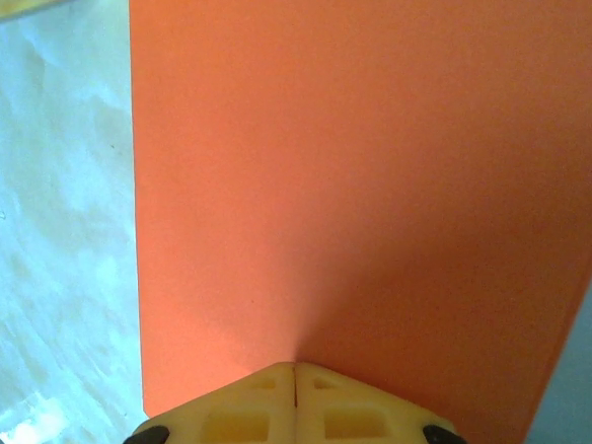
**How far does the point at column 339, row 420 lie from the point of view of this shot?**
I'd estimate 71 millimeters.

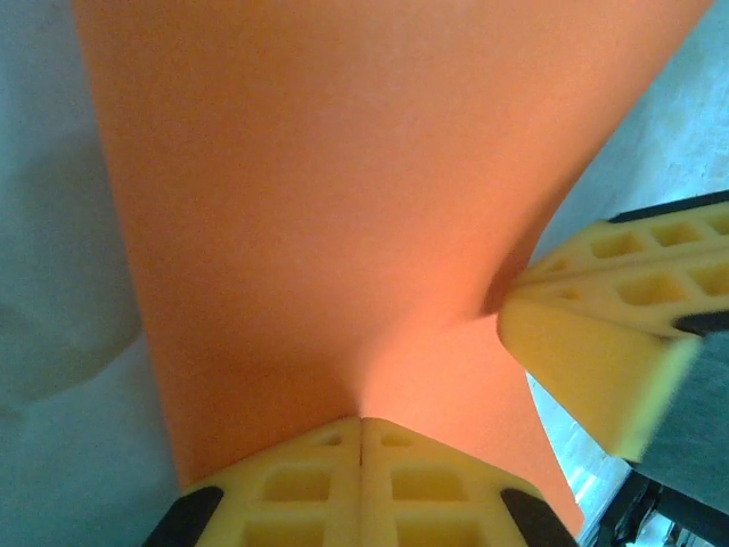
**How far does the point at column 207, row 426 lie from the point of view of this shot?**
I'd estimate 68 millimeters.

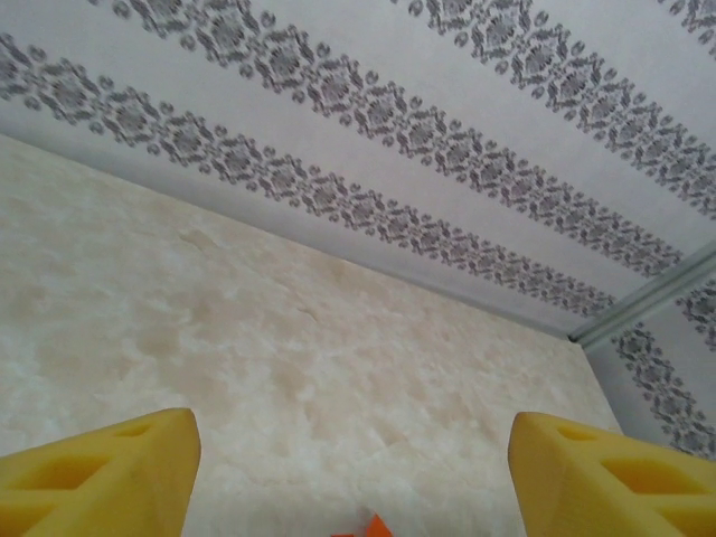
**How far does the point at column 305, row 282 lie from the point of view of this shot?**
I'd estimate 564 millimeters.

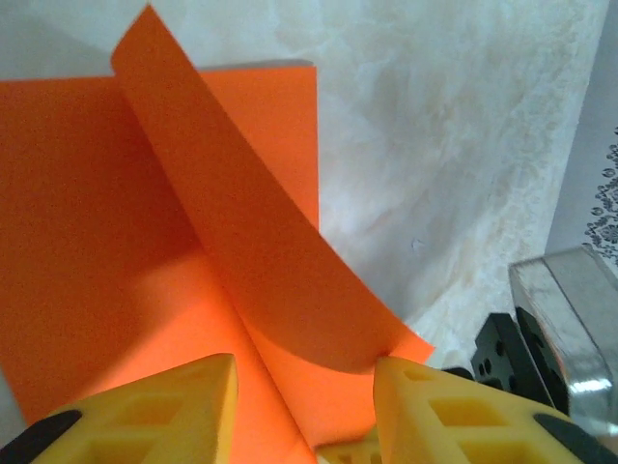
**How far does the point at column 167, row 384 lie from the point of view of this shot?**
I'd estimate 75 millimeters.

